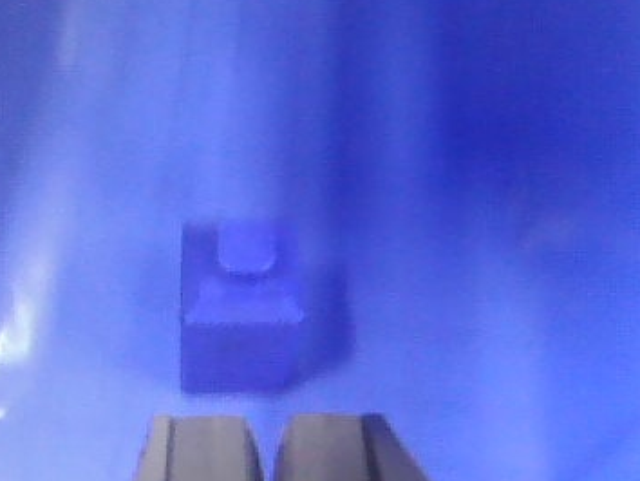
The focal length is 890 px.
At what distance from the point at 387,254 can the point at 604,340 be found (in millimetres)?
117

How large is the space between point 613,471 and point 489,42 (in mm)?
281

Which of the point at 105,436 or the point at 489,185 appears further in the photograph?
the point at 489,185

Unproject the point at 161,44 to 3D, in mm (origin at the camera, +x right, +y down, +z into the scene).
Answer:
(-89, -111, 503)

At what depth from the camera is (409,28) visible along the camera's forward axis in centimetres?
53.8

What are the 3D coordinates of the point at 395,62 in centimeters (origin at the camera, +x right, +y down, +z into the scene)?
(4.3, -10.3, 52.0)

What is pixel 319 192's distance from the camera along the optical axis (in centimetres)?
46.0

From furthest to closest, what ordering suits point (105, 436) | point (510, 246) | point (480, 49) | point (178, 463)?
point (480, 49)
point (510, 246)
point (105, 436)
point (178, 463)

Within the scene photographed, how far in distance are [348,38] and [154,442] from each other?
1.467 feet

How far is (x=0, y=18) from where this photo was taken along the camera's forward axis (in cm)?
49.5

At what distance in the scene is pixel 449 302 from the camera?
1.415 feet

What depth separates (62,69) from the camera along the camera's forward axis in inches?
18.93

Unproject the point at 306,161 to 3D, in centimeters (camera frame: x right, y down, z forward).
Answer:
(-0.7, -4.1, 47.1)

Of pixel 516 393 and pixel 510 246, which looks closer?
pixel 516 393

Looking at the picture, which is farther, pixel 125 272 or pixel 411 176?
pixel 411 176

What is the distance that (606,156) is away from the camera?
38.3 cm

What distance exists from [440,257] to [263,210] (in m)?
0.091

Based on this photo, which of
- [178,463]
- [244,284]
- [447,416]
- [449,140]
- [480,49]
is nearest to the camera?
[178,463]

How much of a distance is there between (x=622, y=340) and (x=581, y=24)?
158 millimetres

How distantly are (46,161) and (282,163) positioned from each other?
0.121 m

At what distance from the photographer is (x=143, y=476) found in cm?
9.6

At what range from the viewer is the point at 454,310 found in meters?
0.429

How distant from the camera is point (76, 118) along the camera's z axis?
464mm
